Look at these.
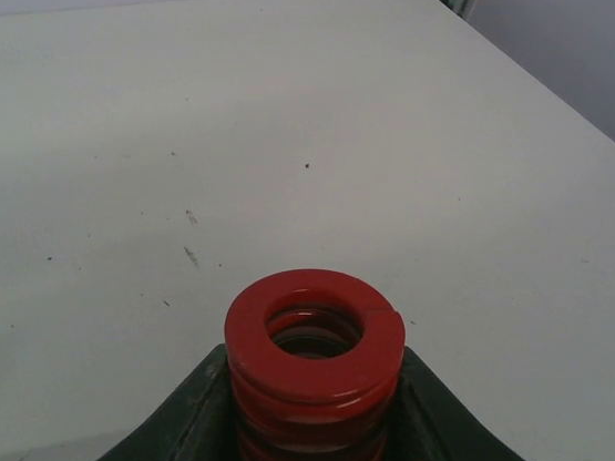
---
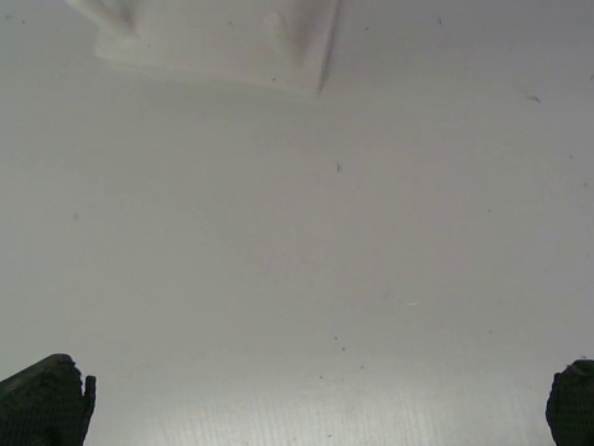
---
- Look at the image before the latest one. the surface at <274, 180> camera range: 247 mm
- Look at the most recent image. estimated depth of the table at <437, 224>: 319 mm
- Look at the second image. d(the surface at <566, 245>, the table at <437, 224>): 80 mm
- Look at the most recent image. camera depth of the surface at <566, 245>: 306 mm
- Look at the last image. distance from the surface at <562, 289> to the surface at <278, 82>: 226 mm
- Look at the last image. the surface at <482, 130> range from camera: 317 mm
